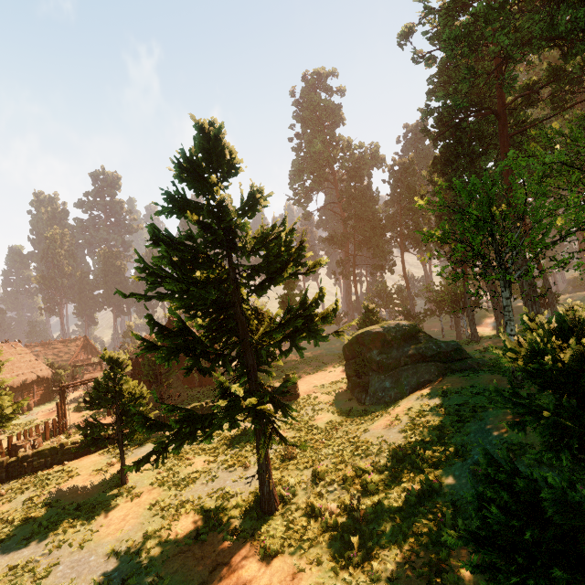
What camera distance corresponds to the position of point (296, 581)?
8.05 m

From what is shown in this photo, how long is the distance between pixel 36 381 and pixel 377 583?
43.0 m

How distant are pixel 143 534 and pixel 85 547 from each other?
193 cm

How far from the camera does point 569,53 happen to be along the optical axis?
22.2 m

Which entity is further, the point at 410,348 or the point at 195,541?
the point at 410,348

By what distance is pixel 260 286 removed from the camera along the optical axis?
994 centimetres

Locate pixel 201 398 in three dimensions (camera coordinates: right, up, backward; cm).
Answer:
(-868, -1017, -2792)

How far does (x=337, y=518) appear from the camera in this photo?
9.78m

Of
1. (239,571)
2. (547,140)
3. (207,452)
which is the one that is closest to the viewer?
(239,571)

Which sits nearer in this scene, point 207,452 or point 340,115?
point 207,452

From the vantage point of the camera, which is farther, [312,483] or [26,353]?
[26,353]

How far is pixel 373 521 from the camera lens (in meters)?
9.19

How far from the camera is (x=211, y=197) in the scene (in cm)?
875

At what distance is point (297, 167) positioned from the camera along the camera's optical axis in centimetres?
5341

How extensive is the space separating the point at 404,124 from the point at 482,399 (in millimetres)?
70566

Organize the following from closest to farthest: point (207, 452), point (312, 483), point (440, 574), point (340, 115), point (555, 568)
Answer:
point (555, 568) < point (440, 574) < point (312, 483) < point (207, 452) < point (340, 115)

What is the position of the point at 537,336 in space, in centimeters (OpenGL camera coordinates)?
(250, -45, -298)

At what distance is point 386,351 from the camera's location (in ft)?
63.0

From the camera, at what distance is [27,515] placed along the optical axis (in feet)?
39.6

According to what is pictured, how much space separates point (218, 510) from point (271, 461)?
3439 millimetres

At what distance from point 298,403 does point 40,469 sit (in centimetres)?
1557

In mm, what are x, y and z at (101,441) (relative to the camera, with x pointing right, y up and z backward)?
(-8935, -6973, -13648)

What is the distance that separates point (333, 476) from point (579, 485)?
754 centimetres
